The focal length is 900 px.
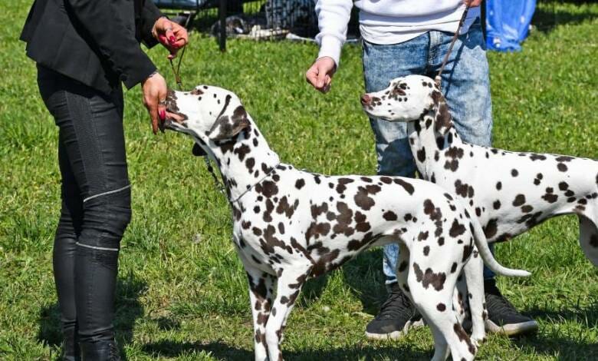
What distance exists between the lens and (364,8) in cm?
503

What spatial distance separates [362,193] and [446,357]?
0.98m

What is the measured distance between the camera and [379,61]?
5121 millimetres

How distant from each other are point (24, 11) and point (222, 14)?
572cm

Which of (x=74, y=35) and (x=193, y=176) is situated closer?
(x=74, y=35)

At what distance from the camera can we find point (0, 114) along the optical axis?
9328 millimetres

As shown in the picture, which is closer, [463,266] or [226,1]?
[463,266]

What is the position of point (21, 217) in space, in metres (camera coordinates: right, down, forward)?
(-2.08, 0.28, 6.77)

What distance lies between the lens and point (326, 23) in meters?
4.91

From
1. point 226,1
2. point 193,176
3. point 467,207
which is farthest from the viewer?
point 226,1

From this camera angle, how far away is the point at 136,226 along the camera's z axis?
6.57 meters

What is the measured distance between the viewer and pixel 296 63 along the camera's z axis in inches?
467

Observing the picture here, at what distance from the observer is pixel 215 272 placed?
5.95m

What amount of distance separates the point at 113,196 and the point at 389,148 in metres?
1.78

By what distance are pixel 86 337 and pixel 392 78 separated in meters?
2.19

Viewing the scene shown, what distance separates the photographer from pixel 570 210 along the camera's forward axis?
4953 millimetres

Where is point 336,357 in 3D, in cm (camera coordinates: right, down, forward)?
(20, 95, 486)

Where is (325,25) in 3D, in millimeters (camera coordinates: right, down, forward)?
(144, -840, 4906)

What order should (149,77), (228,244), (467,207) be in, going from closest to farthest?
(149,77), (467,207), (228,244)

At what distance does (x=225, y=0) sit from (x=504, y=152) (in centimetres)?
894

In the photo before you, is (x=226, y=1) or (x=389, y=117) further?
(x=226, y=1)

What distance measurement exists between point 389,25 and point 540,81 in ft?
21.0

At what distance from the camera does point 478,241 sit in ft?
14.8
